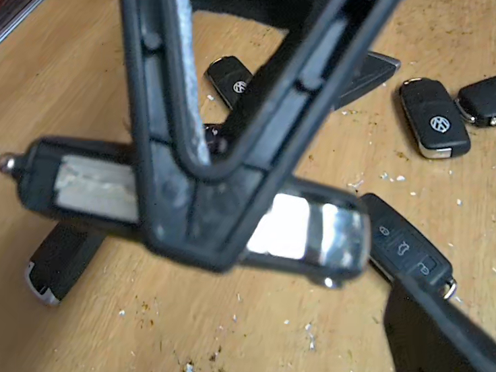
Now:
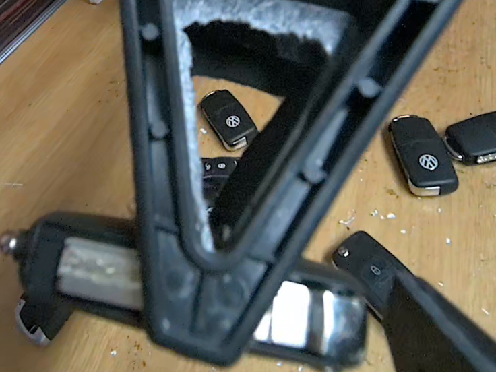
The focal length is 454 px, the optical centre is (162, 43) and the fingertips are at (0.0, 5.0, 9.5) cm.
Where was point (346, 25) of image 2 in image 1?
out of view
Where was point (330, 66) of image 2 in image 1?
out of view
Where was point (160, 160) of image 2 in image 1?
[154, 73]
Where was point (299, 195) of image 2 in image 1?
[296, 105]
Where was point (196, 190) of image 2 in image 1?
[192, 106]
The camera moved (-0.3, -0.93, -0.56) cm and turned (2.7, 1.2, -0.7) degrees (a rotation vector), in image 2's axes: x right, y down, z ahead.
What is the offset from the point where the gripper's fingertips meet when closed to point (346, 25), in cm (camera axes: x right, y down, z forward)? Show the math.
Same point in image 1: out of view, so can't triangulate
Depth ~ 8.4 cm
Right of the camera = (x - centre x) * depth / focal length = (346 - 162) * 8.4 / 454 = 3.4 cm
Down from the camera = (y - centre y) * depth / focal length = (25 - 43) * 8.4 / 454 = -0.3 cm
From the fingertips = (right, down, depth) - fingertips = (3.4, -0.3, 8.4) - (0.0, 5.0, 9.5) = (3.4, -5.3, -1.1) cm
Between the fingers? no
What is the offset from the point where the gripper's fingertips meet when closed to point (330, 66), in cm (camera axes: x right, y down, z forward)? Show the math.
Same point in image 1: out of view, so can't triangulate
Depth ~ 8.2 cm
Right of the camera = (x - centre x) * depth / focal length = (330 - 162) * 8.2 / 454 = 3.0 cm
Down from the camera = (y - centre y) * depth / focal length = (66 - 43) * 8.2 / 454 = 0.4 cm
From the fingertips = (right, down, depth) - fingertips = (3.0, 0.4, 8.2) - (0.0, 5.0, 9.5) = (3.0, -4.6, -1.3) cm
Between the fingers? no
